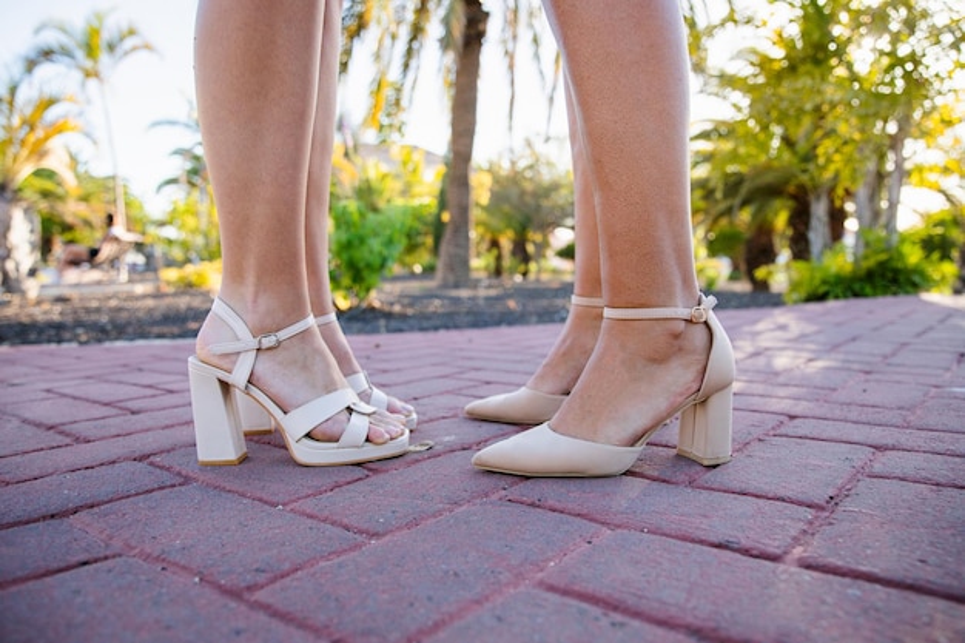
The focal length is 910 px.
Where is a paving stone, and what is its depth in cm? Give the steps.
Pixel: (672, 511)
Opposite edges: (512, 489), (802, 529)
Apparent size = √((802 − 512)² + (529 − 489)²) = 293 px
Actual size ≈ 19.6 cm
Depth = focal length × actual size / apparent size = 910 × 19.6 / 293 = 60.9 cm
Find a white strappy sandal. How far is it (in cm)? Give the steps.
Pixel: (292, 423)
Opposite edges: (188, 370), (401, 454)
Apparent size = √((401 − 188)² + (454 − 370)²) = 229 px
Actual size ≈ 18.4 cm
Depth = focal length × actual size / apparent size = 910 × 18.4 / 229 = 73.1 cm
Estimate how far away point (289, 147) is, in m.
0.730
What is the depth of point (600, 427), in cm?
68.5
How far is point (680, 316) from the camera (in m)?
0.689
